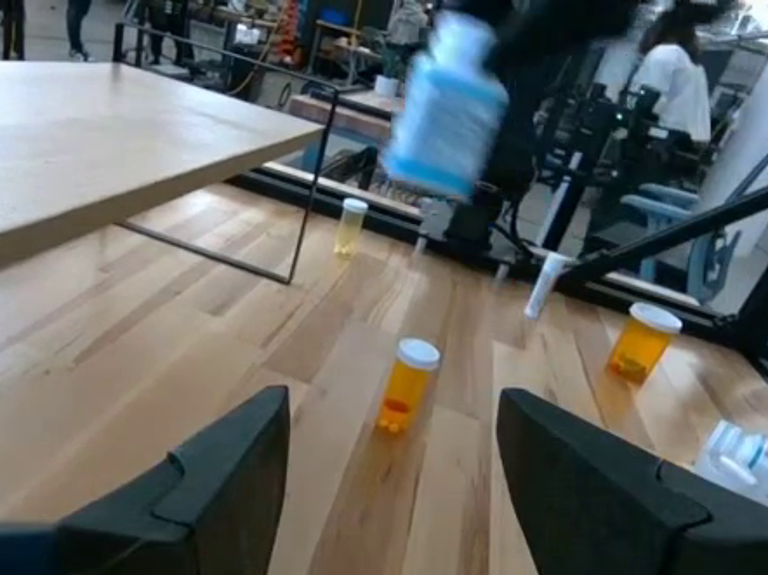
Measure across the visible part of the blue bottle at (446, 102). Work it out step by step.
Physical span ≈ 5.6 cm
Edges: (407, 89), (499, 120)
Span in the image = sqrt((499 - 407)^2 + (120 - 89)^2) = 97 px
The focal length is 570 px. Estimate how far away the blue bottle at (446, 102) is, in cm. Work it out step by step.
Distance from the camera = focal length * physical span / span in the image = 570 * 5.6 / 97 = 32.9 cm
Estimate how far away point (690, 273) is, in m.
2.084
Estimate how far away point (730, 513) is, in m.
0.061
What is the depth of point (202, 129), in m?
0.344
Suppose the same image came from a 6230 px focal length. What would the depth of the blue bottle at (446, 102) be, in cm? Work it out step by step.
Distance from the camera = focal length * physical span / span in the image = 6230 * 5.6 / 97 = 359.7 cm
